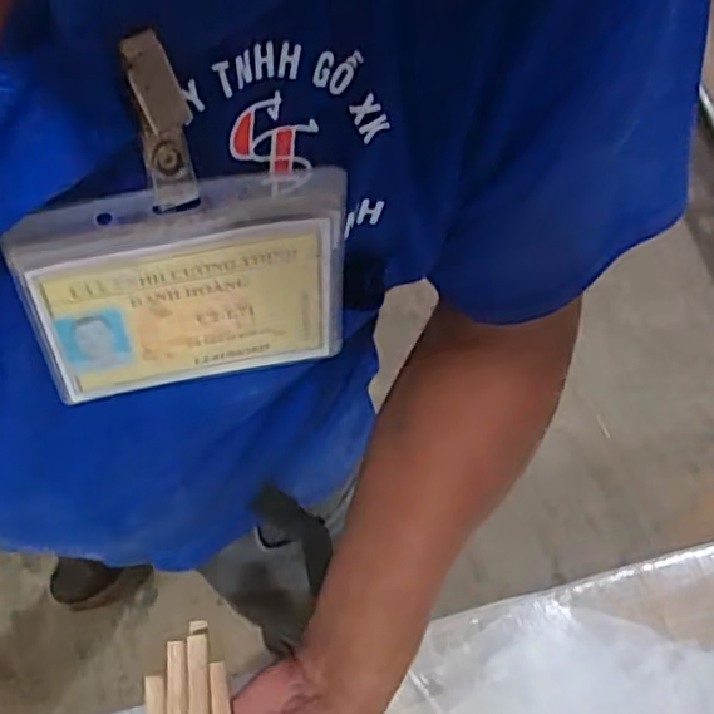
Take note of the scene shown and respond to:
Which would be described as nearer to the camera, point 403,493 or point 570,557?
point 403,493

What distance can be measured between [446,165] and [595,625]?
49.0 cm

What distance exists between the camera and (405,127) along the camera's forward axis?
0.239m

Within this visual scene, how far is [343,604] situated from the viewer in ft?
1.536

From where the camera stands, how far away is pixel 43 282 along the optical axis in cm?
23.4

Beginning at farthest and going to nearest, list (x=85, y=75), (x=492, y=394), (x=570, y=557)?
(x=570, y=557), (x=492, y=394), (x=85, y=75)

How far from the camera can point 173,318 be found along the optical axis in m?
0.261

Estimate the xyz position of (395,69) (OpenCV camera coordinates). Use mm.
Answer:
(11, -80, 227)

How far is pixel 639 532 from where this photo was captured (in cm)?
149.7

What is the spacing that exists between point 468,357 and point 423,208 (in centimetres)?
17.5

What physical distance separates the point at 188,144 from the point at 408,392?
272 mm

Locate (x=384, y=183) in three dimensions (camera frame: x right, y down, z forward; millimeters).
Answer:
(9, -54, 255)

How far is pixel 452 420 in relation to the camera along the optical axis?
44.0 centimetres

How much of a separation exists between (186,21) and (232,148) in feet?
0.124

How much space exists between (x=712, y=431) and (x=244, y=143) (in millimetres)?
1567

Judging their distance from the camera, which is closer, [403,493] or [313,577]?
[403,493]

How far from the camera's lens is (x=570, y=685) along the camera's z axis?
24.02 inches

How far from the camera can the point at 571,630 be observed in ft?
2.081

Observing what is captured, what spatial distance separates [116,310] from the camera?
0.251 metres

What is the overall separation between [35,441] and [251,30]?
200mm

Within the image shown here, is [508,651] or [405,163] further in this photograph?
[508,651]

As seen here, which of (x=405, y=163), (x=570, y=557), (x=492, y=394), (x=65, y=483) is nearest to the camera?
(x=405, y=163)

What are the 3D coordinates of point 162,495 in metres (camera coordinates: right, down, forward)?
(-0.097, 0.069, 0.400)
